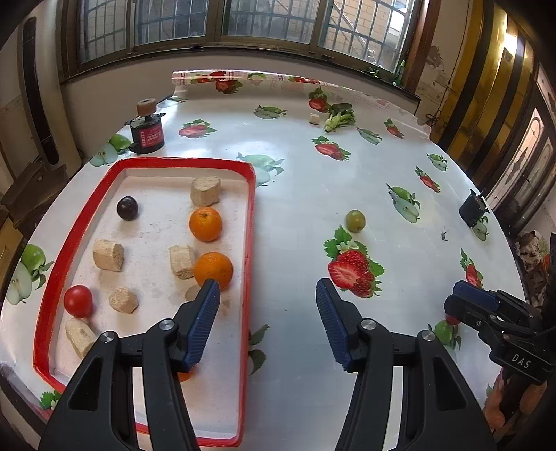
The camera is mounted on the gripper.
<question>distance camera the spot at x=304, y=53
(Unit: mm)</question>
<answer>Around 991 mm</answer>
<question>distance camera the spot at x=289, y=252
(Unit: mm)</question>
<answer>Around 229 mm</answer>
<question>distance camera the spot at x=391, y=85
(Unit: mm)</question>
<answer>Around 966 mm</answer>
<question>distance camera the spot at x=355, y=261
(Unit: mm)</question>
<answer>Around 232 mm</answer>
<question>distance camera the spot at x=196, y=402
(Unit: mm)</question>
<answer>Around 121 mm</answer>
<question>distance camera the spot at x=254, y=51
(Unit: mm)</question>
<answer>Around 951 mm</answer>
